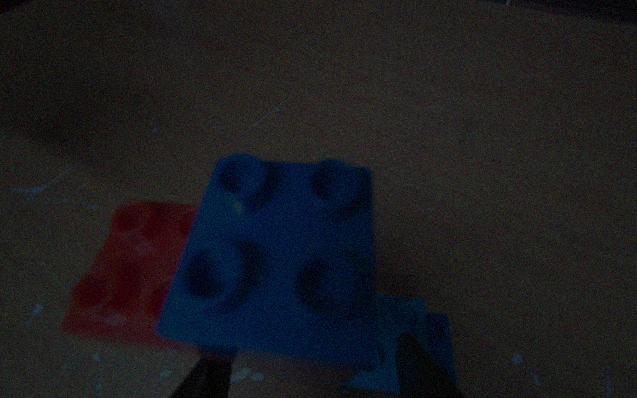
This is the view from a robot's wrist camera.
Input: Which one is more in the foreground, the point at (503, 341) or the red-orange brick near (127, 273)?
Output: the red-orange brick near (127, 273)
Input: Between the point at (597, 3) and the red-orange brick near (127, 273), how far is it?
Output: approximately 53.9 cm
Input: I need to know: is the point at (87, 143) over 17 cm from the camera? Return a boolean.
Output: true
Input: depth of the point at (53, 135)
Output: approximately 24.5 cm
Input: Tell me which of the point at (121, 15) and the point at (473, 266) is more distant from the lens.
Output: the point at (121, 15)
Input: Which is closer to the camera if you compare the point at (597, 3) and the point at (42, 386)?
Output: the point at (42, 386)
